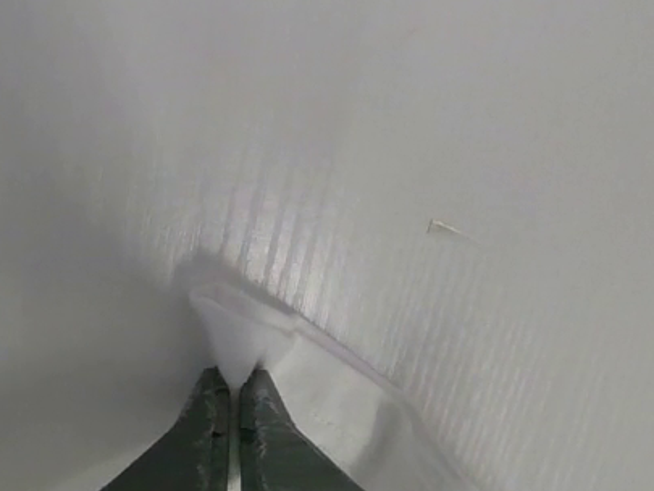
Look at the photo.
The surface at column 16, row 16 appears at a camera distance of 117 millimeters.
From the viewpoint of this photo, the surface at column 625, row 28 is 170 millimeters away.
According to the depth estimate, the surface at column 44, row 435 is 136 millimeters from the camera.
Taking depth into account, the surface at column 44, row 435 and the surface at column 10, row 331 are 24 millimeters apart.
